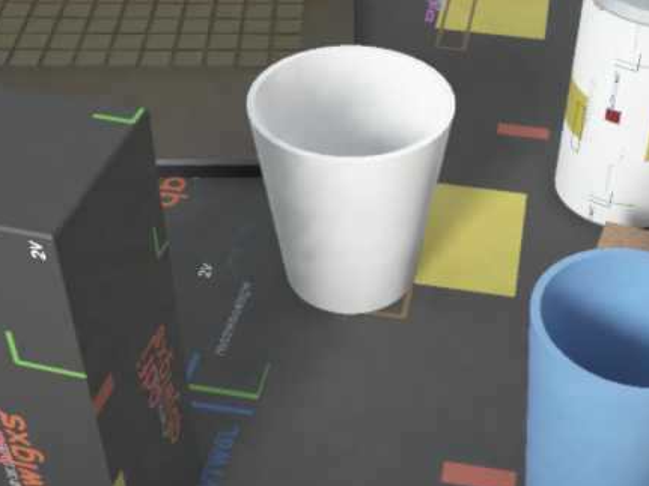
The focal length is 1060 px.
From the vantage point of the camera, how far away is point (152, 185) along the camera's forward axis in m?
0.327

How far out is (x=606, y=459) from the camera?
33.3 cm

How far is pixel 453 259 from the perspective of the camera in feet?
1.674

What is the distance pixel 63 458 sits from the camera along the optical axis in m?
0.336

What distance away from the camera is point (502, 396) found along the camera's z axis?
0.445 meters

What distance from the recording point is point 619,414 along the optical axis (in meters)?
0.315
